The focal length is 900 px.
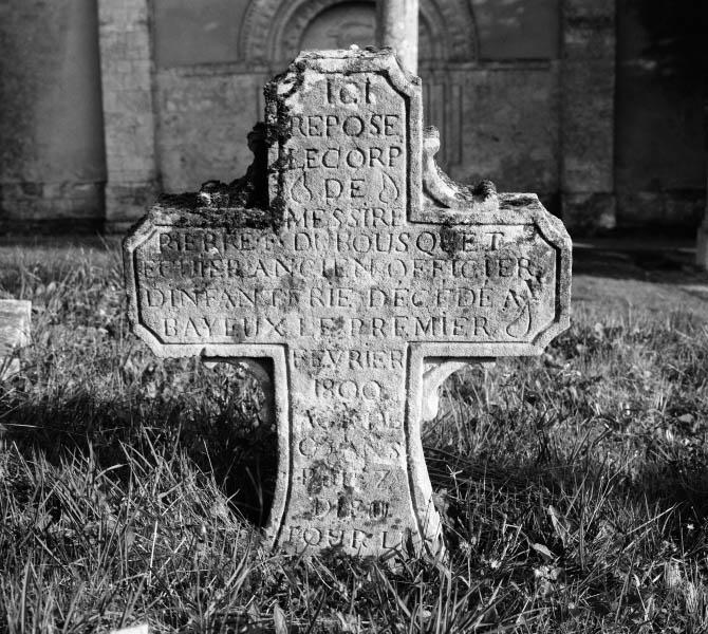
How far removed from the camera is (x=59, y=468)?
315cm

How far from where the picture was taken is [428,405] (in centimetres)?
296

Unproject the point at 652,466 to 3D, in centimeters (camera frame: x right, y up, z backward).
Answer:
(113, -57, -342)

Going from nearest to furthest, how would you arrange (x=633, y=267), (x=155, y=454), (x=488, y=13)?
(x=155, y=454) < (x=633, y=267) < (x=488, y=13)

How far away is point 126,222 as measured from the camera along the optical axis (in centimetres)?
1158

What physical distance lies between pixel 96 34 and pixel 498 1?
16.8 feet

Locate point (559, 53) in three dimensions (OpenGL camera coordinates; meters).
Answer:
(2.59, 3.33, -11.37)

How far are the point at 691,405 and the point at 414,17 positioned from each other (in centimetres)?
527

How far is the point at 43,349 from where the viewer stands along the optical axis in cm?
448

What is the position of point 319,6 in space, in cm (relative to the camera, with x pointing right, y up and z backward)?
(-43, 393, -1141)

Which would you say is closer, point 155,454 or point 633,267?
point 155,454

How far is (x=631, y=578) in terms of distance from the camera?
8.84ft

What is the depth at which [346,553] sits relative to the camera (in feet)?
9.53

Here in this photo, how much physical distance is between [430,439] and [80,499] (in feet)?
4.55

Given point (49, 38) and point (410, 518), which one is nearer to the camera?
point (410, 518)

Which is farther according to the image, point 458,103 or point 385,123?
point 458,103

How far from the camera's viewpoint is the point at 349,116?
2.71 metres

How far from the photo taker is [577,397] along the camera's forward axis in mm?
4148

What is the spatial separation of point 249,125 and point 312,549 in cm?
931

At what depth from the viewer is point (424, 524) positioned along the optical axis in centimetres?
295

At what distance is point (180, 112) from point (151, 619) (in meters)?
9.92

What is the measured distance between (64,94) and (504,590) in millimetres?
10586

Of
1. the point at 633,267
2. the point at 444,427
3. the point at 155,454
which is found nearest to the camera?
the point at 155,454
